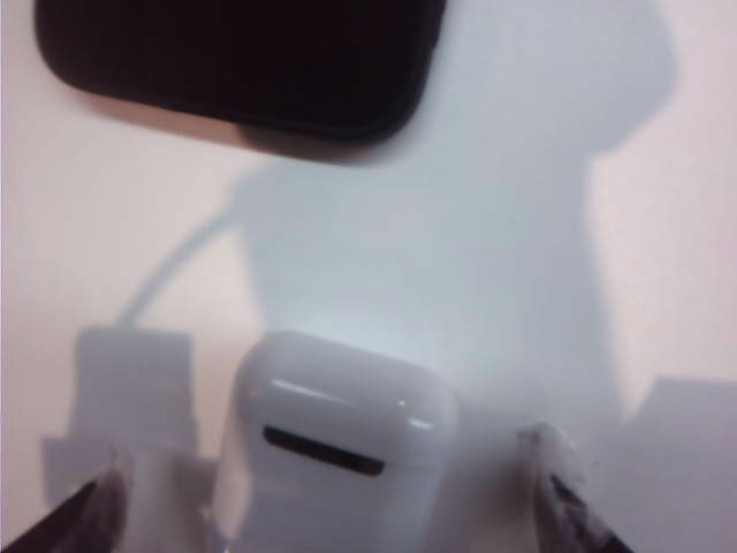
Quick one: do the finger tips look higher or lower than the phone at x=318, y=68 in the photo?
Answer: Lower
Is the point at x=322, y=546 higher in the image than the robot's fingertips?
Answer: No
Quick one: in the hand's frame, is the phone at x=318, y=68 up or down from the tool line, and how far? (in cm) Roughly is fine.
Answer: 6cm up
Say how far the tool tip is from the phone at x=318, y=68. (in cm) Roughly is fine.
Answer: About 7cm
